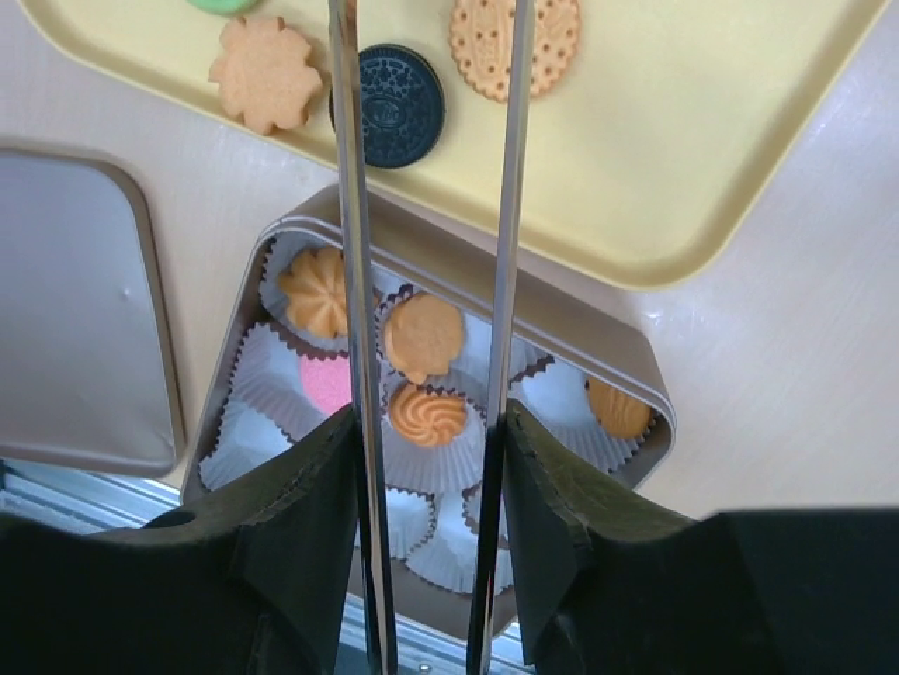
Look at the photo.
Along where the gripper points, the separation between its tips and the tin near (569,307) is 92 mm.
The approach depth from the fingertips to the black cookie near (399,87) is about 133 mm.
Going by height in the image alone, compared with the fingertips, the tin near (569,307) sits higher.
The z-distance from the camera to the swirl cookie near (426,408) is 284 mm.
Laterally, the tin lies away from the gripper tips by 59 mm to the right.
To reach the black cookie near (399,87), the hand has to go left.
